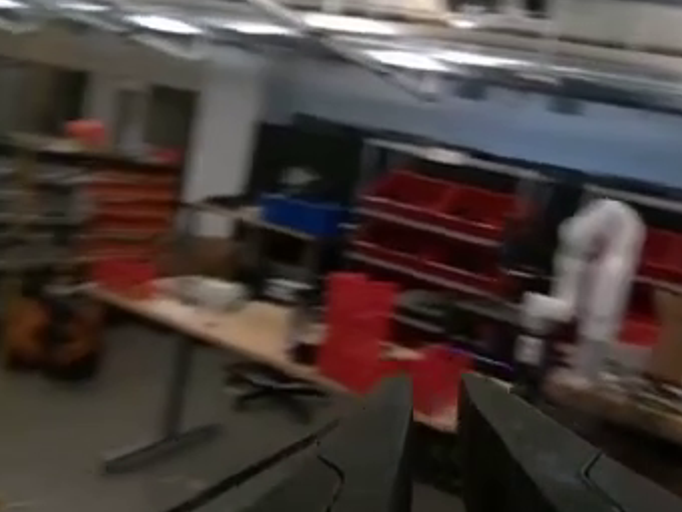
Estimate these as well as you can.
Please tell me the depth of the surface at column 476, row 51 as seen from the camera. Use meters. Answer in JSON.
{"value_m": 4.970}
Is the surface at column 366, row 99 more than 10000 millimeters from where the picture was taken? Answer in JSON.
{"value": false}
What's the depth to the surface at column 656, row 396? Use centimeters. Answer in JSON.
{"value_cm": 212.5}
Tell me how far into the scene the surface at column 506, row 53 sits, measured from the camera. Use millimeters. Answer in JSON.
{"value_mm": 4886}
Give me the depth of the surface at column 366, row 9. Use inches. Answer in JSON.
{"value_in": 195.8}
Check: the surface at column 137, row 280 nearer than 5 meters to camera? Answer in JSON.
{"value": true}
